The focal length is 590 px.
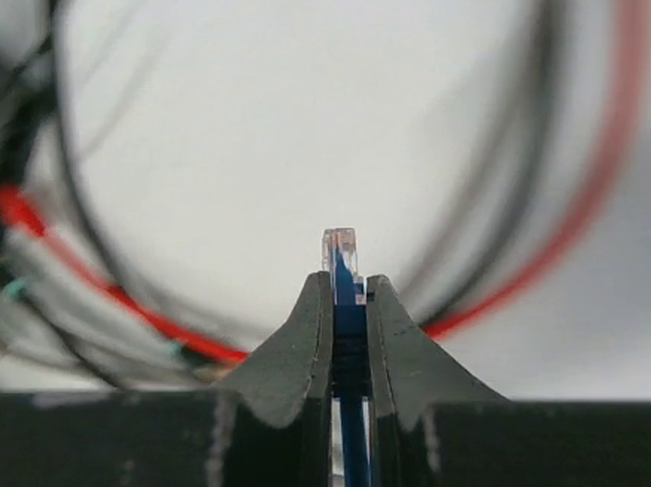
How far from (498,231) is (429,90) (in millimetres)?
60

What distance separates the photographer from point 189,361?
0.948ft

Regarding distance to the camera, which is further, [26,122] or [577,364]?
[26,122]

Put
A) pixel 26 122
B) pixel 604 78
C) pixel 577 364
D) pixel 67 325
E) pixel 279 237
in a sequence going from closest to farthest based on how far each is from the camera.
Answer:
pixel 604 78 < pixel 577 364 < pixel 279 237 < pixel 26 122 < pixel 67 325

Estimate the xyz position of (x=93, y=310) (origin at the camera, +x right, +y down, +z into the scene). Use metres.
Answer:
(-0.125, 0.036, 0.323)

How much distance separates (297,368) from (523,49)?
0.16m

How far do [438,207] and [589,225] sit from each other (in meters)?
0.06

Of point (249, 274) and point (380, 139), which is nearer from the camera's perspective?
point (380, 139)

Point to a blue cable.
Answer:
(353,483)

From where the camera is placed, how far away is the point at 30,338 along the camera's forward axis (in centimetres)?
34.5

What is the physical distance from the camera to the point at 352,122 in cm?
23.7

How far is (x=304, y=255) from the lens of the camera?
0.849 feet

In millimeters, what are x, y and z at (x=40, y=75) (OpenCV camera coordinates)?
(-148, -88, 307)

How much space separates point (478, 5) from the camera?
0.676 feet

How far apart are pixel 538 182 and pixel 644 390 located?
0.279 ft

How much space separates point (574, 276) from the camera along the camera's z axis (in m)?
0.21

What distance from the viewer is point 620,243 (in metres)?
0.20

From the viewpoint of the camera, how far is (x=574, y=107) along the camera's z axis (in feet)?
0.65
